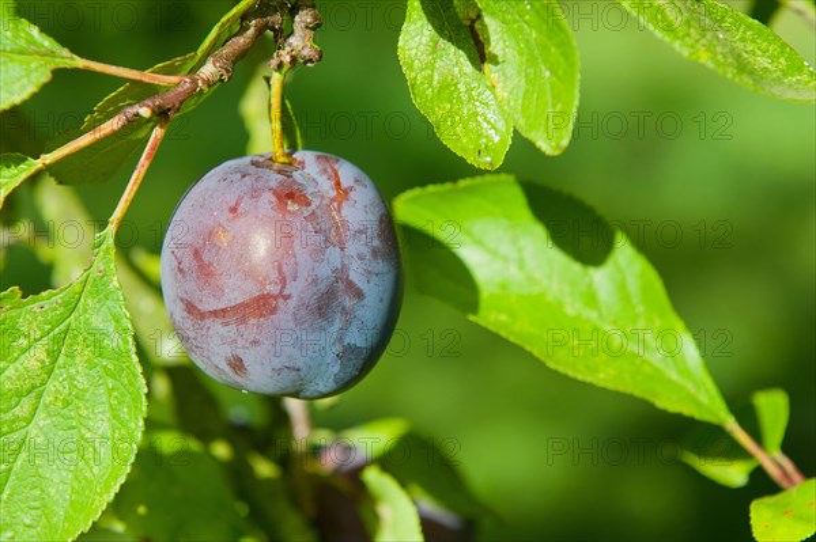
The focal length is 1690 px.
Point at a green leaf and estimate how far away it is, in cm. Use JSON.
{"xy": [561, 287], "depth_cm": 29.1}
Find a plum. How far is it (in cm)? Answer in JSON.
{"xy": [282, 273], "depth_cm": 24.4}
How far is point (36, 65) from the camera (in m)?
0.240
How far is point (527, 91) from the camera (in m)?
0.231
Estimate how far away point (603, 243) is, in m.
0.295
